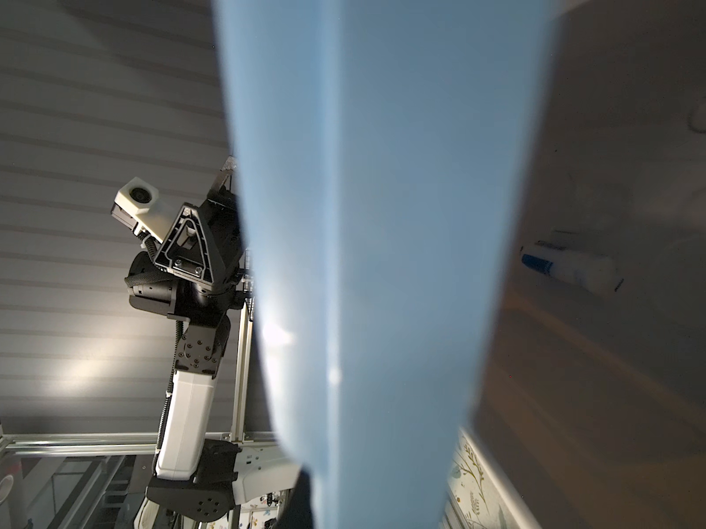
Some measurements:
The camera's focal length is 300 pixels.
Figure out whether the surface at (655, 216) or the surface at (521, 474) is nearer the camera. The surface at (521, 474) is the nearer one.
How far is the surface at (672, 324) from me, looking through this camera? It's 22.8 cm away.
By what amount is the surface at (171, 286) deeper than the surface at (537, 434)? Approximately 20.5 cm.
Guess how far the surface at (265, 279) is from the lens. 8.3 cm.
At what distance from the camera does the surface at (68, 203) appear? Its depth is about 61.9 cm.
